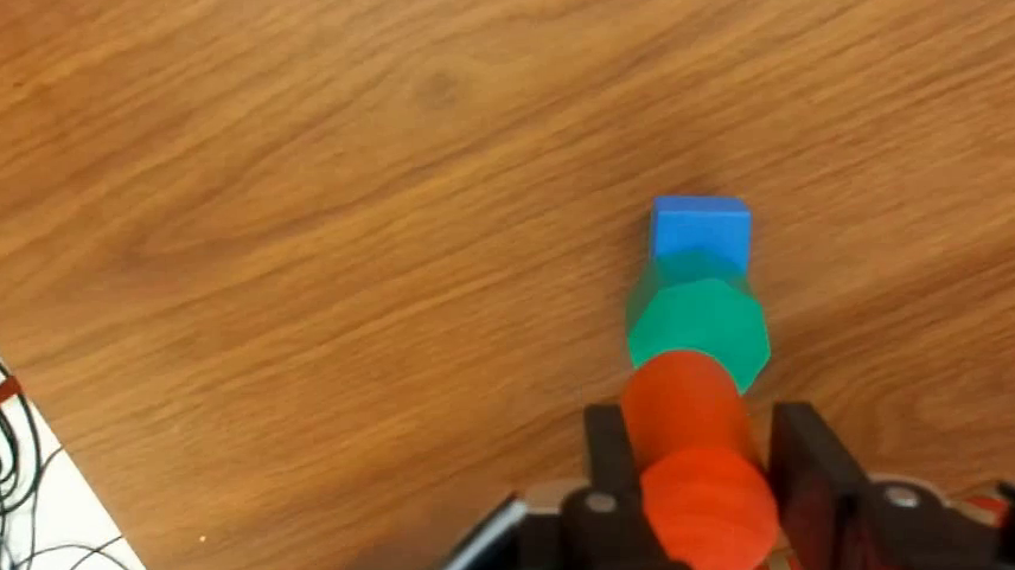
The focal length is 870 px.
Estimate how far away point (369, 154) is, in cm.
31.4
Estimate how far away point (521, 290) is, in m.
0.327
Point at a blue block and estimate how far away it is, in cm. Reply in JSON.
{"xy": [697, 222], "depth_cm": 26.9}
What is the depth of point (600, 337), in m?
0.331
